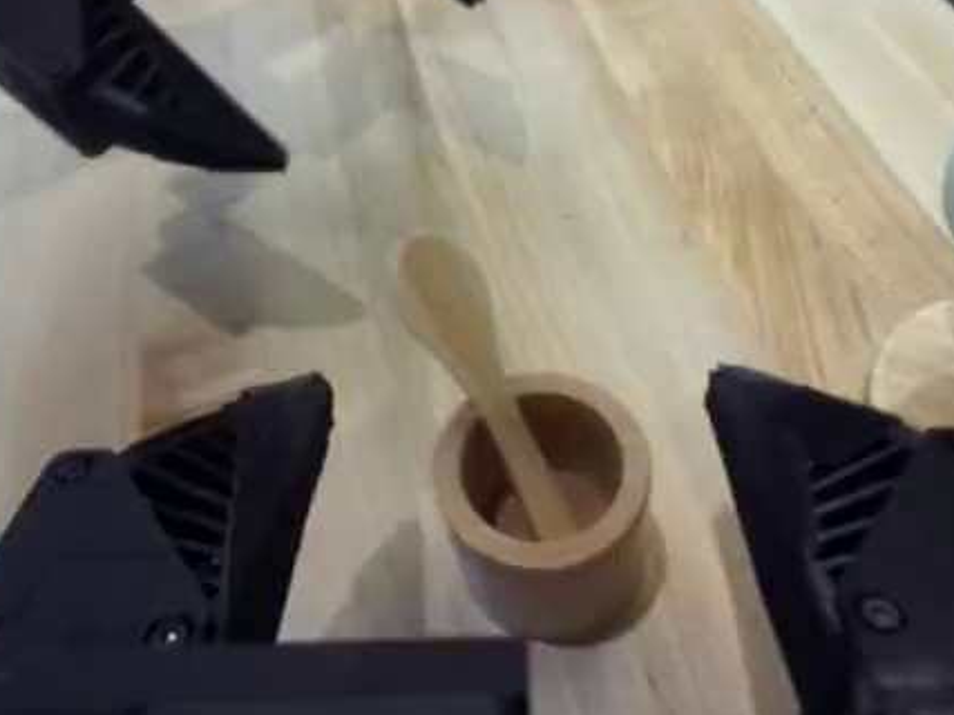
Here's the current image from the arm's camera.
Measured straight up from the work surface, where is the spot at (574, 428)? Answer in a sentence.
Its height is 46 mm.
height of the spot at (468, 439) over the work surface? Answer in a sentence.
It's 55 mm up.
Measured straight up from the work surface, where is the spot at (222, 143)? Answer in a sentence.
Its height is 92 mm.
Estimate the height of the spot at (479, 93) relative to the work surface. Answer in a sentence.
It's 0 mm up.
